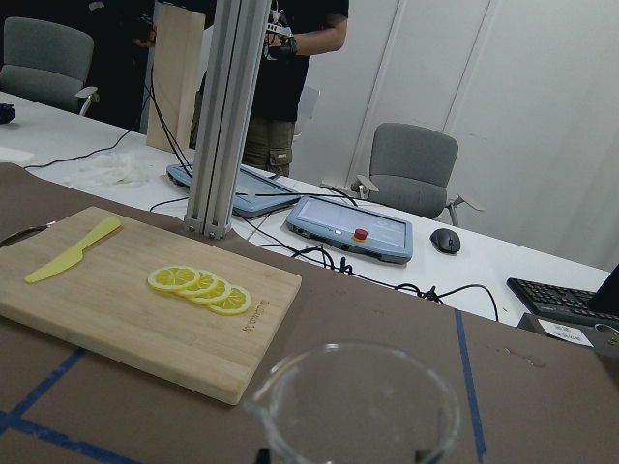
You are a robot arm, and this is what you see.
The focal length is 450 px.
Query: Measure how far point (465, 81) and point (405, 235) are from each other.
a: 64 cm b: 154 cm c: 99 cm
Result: b: 154 cm
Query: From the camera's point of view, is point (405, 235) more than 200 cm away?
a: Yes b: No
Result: b: No
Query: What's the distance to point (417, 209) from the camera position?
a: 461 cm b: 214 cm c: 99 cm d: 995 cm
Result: b: 214 cm
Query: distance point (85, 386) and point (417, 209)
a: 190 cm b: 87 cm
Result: a: 190 cm
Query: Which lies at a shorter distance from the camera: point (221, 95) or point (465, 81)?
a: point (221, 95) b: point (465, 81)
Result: a: point (221, 95)
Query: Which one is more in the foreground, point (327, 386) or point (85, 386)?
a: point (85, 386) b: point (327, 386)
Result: a: point (85, 386)
